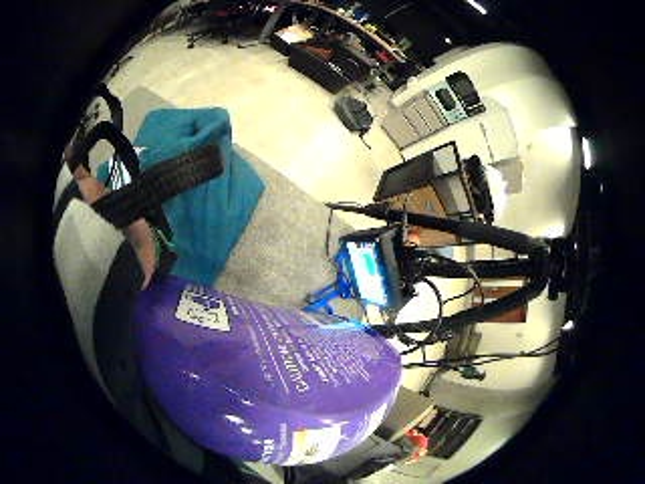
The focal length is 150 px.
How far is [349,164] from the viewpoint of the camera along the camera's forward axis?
116.8 centimetres

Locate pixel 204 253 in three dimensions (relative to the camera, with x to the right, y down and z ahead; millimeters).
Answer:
(-151, 24, 154)

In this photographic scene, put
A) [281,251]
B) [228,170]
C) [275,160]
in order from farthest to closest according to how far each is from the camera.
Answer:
[275,160]
[281,251]
[228,170]

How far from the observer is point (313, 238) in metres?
0.268

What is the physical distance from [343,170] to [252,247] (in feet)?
3.519

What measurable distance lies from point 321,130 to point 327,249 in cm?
115.1

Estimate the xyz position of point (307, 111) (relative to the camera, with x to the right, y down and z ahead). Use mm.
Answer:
(-161, -972, 1002)

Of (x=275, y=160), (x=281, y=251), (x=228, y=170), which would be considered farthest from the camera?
(x=275, y=160)

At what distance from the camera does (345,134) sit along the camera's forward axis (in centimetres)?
118.7

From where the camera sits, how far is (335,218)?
29.8 cm

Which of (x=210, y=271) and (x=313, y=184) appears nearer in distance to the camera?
(x=210, y=271)

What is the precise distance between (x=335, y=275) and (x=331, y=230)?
0.085 metres

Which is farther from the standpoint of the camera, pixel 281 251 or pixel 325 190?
pixel 325 190

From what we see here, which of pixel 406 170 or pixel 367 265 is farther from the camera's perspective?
pixel 406 170

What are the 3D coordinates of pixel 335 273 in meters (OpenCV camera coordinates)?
(0.015, 0.076, 0.284)

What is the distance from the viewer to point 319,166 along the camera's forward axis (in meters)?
1.013

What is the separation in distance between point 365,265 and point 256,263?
0.571ft

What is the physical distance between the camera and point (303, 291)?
24.7 cm

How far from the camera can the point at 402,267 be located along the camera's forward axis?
0.219 m

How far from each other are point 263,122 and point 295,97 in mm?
419

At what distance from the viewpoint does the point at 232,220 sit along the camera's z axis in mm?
178

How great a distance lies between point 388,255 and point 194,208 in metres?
0.253

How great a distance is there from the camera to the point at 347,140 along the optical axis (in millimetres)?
1191
